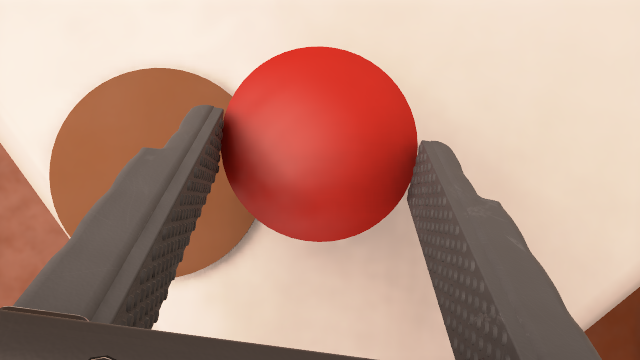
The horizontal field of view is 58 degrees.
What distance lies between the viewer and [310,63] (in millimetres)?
206

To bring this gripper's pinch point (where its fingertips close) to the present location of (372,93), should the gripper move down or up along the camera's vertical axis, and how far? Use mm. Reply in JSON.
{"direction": "up", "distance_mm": 22}

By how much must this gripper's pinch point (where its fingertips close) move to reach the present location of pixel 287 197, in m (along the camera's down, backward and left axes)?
(0.015, 0.008, 0.011)

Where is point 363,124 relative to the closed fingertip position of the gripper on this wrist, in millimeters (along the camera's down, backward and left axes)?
(-10, 5, -16)

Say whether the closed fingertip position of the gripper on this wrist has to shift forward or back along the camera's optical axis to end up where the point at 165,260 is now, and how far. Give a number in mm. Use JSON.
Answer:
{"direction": "back", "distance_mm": 75}

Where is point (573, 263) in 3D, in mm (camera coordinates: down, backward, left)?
(42, -293, -128)

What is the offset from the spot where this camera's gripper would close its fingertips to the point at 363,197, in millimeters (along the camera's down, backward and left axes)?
(15, 6, -16)

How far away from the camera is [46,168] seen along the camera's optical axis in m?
0.276

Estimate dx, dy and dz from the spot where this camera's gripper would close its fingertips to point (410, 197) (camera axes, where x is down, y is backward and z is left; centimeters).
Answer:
(1.5, 0.0, -3.3)

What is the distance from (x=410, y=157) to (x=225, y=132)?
6.6cm

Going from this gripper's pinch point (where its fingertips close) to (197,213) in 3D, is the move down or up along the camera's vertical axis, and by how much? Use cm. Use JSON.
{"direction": "down", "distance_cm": 1.9}

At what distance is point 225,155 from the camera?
0.666ft

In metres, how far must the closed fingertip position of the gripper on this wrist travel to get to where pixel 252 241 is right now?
0.089

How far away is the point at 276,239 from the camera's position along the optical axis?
282 mm

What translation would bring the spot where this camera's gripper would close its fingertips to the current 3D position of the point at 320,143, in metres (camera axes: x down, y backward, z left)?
(-0.004, 0.008, -0.001)

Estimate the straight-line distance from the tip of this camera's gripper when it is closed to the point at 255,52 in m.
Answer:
0.101

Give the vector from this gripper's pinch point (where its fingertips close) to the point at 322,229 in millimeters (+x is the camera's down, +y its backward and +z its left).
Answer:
(26, 6, -1)

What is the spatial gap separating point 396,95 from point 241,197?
66 mm

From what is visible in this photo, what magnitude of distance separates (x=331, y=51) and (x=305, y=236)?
0.219ft

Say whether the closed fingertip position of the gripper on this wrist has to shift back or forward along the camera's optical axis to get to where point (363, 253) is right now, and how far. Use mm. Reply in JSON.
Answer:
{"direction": "forward", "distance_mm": 77}
